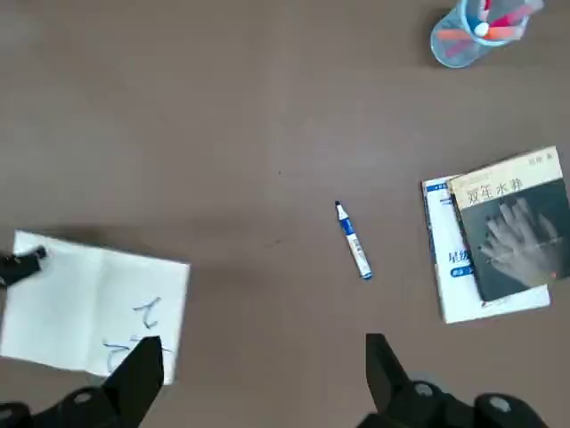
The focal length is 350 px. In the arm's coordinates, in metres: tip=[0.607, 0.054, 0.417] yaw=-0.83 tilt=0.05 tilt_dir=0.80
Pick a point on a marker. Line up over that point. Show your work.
Marker: at (354, 245)
Going straight down, the gripper lands at: (282, 231)
Error right in the image ≈ 0.116 m
Error up in the image ≈ -0.022 m
Image right, in the arm's axes = (cos(yaw), sin(yaw)) = (cos(-0.83), sin(-0.83)) = (0.675, -0.738)
Image up, in the arm's axes = (-sin(yaw), cos(yaw)) = (0.738, 0.675)
Move = error right × image right + error up × image up = 0.116 × (0.675, -0.738) + (-0.022) × (0.738, 0.675) = (0.062, -0.100) m
Goal = tip + move = (0.607, 0.054) + (0.062, -0.100) = (0.669, -0.046) m
Distance to move = √(0.062² + (-0.100)²) = 0.118 m
Already lined up (within 0.02 m)? 0.118 ≥ 0.02, so no
